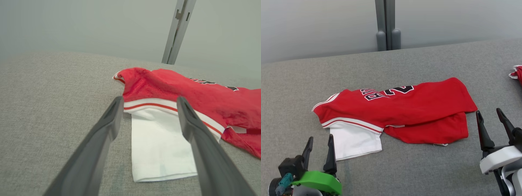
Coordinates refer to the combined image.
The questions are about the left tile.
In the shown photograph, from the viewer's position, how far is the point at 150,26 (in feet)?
1.953

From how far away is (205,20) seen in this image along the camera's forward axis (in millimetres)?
567

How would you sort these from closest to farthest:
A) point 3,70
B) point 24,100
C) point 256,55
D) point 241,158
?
point 241,158, point 24,100, point 3,70, point 256,55

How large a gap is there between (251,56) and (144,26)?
0.644 m

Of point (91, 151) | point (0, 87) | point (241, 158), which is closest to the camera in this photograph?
point (91, 151)

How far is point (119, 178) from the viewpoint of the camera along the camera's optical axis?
15.4cm

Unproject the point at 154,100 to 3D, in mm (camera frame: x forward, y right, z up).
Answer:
(197, 36, -3)

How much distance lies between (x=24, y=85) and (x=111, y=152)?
0.212 m

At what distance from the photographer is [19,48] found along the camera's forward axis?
0.676 meters

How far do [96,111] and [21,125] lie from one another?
0.099m

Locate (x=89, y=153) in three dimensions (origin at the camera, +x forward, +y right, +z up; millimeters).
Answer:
(66, -19, -26)

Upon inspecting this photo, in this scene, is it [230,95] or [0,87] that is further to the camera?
[0,87]

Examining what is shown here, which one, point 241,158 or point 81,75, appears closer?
point 241,158

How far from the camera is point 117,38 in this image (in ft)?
2.092

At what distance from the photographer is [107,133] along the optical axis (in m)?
0.077

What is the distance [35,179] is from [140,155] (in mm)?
115

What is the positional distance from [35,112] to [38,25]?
59.0 centimetres

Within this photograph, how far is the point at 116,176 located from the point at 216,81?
1.141ft

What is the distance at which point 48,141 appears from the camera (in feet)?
0.586

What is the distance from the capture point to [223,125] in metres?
0.183

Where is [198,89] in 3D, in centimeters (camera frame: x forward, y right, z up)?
(18.8, 10.3, 1.2)

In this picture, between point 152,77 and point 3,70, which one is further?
point 3,70

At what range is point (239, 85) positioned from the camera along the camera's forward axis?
0.340 metres
